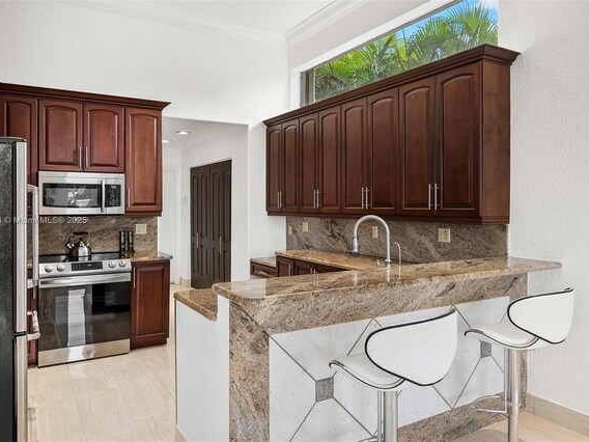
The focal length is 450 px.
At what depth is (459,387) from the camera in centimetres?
272

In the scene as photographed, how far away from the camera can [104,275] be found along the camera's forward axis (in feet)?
13.3

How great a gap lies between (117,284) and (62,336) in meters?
0.62

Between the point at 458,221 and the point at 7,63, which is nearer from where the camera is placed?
the point at 458,221

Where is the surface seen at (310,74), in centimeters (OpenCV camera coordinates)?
(19, -175, 538)

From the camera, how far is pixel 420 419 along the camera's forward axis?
99.9 inches

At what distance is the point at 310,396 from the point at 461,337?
111 cm

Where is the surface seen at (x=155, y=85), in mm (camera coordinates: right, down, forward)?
(-1452, -1408, 4673)

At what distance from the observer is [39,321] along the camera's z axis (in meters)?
3.78

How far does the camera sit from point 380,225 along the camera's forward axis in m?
4.31

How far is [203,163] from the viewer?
6.87 meters

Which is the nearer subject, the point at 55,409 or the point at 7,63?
the point at 55,409

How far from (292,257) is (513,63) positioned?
251cm

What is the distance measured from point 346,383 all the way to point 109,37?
4006mm

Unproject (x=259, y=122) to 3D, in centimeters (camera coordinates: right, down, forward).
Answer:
(-41, -116, 536)

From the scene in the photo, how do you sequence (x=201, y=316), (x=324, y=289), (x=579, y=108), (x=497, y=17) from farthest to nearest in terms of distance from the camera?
1. (x=497, y=17)
2. (x=579, y=108)
3. (x=201, y=316)
4. (x=324, y=289)

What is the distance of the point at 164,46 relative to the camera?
15.5 feet

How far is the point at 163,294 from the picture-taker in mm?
4403

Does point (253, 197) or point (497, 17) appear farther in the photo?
point (253, 197)

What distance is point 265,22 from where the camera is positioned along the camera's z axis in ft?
16.3

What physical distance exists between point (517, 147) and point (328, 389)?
6.91ft

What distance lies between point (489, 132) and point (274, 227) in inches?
120

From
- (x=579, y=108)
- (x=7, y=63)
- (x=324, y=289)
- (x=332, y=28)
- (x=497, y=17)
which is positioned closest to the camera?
(x=324, y=289)
